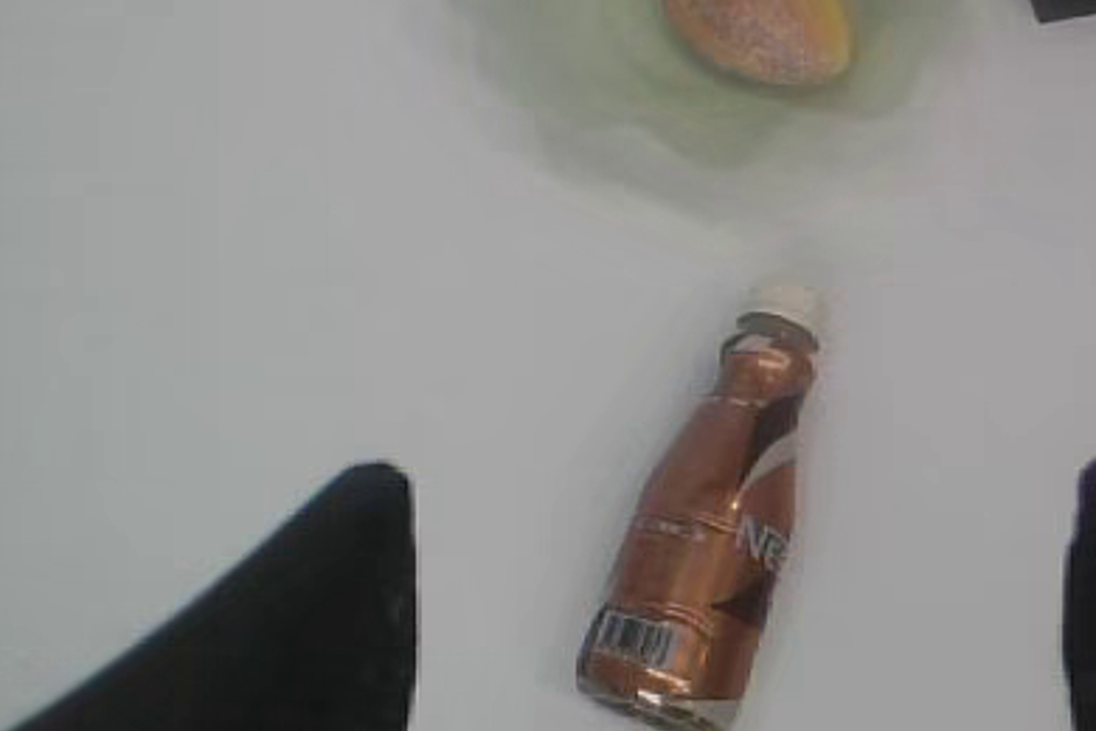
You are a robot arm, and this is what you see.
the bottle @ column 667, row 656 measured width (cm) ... 5.3
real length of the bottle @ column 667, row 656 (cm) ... 16.2
